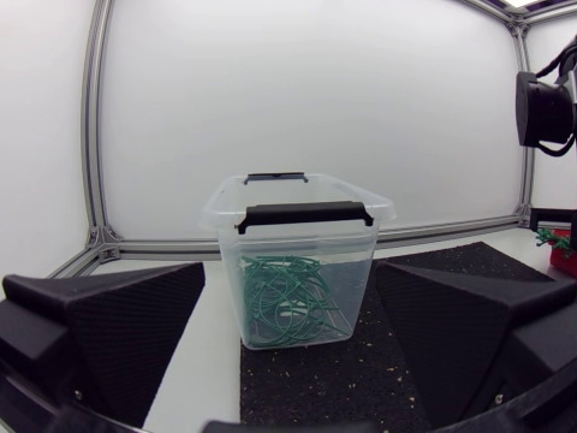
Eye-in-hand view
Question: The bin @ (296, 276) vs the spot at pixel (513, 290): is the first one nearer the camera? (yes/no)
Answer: no

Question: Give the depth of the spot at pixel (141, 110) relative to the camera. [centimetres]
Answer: 53.9cm

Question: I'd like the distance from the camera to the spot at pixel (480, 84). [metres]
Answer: 0.618m

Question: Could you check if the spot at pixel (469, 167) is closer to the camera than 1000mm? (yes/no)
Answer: yes

